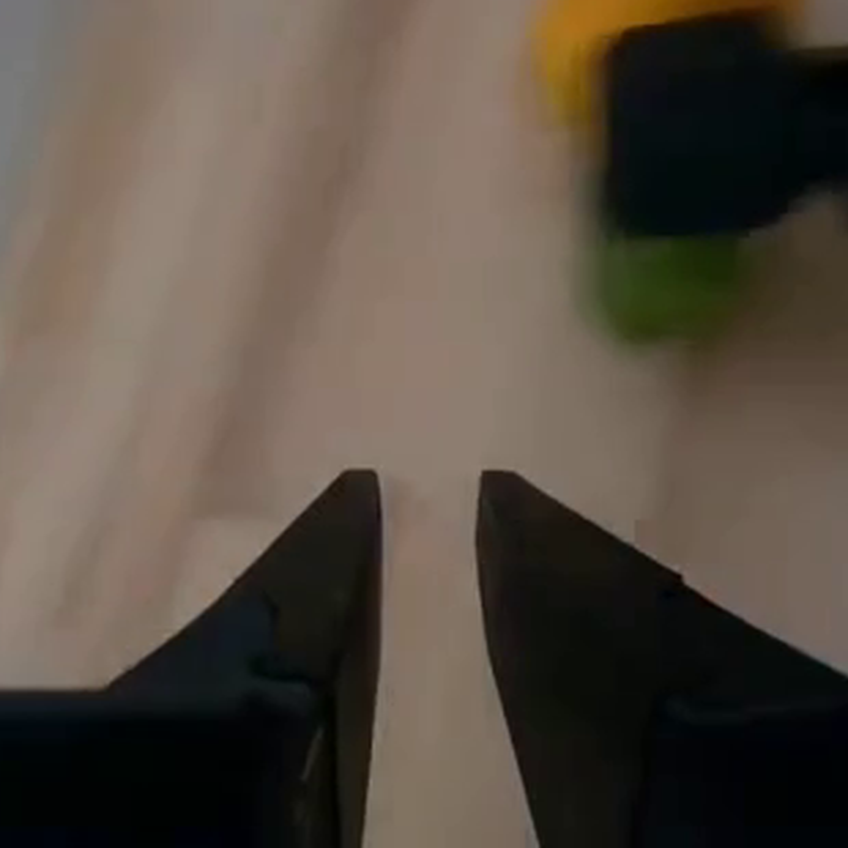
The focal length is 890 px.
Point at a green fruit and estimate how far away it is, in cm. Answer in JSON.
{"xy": [668, 283], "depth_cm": 22.5}
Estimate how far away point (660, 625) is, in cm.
6.8
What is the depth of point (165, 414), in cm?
30.2
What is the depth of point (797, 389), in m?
0.24
